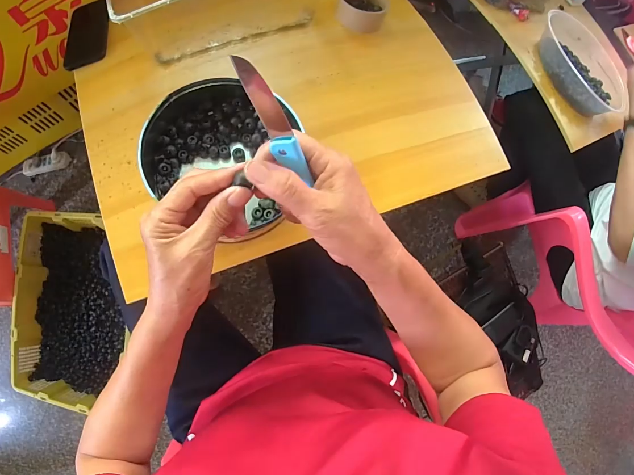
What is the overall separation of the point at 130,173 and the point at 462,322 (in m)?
0.437

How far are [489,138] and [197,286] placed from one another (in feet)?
1.603

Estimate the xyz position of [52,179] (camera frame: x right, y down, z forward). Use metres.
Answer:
(-0.844, -0.217, 0.889)

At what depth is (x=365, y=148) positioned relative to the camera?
18.47 inches

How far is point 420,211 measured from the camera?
1.032 meters

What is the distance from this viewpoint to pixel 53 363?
680 millimetres

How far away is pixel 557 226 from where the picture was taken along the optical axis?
598 mm

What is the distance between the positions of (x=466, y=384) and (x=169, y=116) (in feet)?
1.545

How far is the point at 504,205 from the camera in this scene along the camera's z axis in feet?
2.667

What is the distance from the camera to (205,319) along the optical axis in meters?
0.483

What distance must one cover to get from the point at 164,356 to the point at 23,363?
2.412 ft

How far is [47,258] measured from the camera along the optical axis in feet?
2.368

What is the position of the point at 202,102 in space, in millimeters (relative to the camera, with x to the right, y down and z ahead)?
(-142, -182, 419)

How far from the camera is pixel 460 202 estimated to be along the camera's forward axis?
1044 millimetres

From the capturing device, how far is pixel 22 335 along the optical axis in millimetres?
629

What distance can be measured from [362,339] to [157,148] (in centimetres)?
40.7

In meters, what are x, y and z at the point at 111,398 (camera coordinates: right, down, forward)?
(-0.191, 0.154, 0.265)
